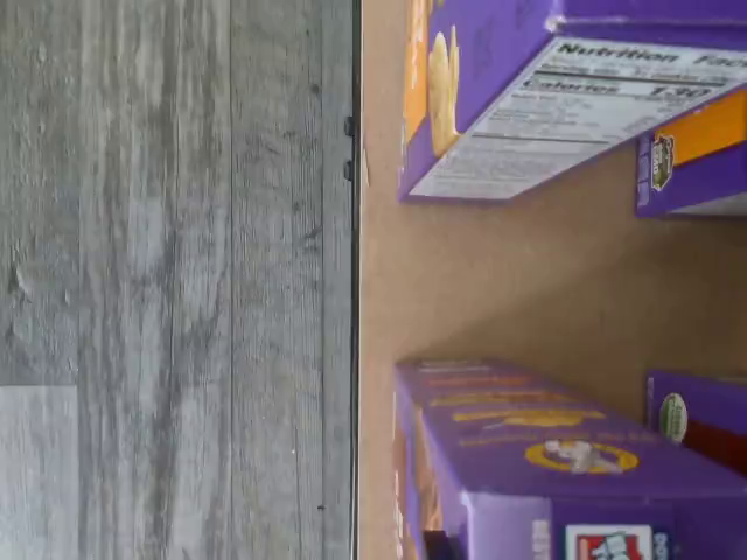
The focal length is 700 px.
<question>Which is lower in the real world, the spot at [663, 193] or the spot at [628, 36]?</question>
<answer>The spot at [663, 193]</answer>
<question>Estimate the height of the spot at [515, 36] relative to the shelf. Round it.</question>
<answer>0.18 m</answer>
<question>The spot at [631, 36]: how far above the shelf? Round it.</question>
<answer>0.20 m</answer>
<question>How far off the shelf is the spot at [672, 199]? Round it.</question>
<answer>0.03 m</answer>
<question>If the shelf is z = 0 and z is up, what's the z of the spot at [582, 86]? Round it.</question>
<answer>0.17 m</answer>
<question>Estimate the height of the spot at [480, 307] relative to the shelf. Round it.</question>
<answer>0.00 m</answer>
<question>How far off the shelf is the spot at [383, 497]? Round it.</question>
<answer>0.00 m</answer>
